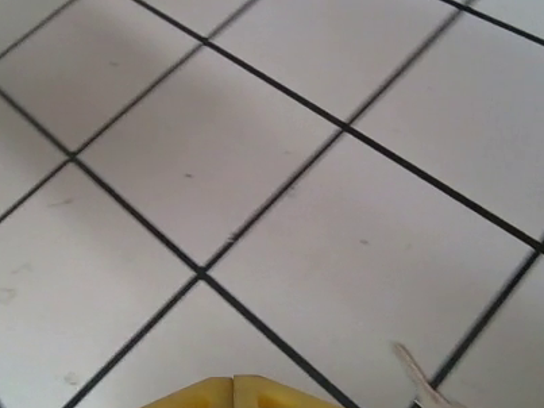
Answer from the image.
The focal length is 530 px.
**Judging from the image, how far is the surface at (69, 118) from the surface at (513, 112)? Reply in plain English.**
Somewhere around 22.5 cm.

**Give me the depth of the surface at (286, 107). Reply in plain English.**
I'd say 27.4 cm.

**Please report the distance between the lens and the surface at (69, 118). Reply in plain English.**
Close to 28.5 cm.

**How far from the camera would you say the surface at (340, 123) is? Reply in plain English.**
Close to 26.6 cm.

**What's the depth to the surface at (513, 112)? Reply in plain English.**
About 26.0 cm from the camera.

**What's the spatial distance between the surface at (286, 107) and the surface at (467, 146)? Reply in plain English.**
Somewhere around 8.8 cm.

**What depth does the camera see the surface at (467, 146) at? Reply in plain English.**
Looks like 25.3 cm.

